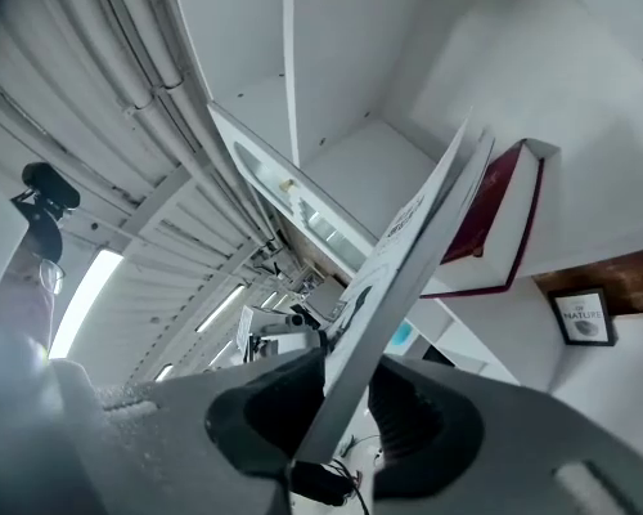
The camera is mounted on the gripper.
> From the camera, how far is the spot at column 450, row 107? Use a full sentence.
The distance between the lens and the spot at column 450, row 107 is 9.7 inches.
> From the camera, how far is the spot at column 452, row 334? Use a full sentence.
The distance between the lens and the spot at column 452, row 334 is 19.6 inches.
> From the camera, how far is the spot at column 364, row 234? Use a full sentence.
The distance between the lens and the spot at column 364, row 234 is 12.7 inches.
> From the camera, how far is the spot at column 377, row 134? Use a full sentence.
The distance between the lens and the spot at column 377, row 134 is 14.6 inches.
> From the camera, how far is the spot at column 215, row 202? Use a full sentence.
The distance between the lens and the spot at column 215, row 202 is 79.7 inches.
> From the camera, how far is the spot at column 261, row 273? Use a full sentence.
The distance between the lens and the spot at column 261, row 273 is 155.9 inches.
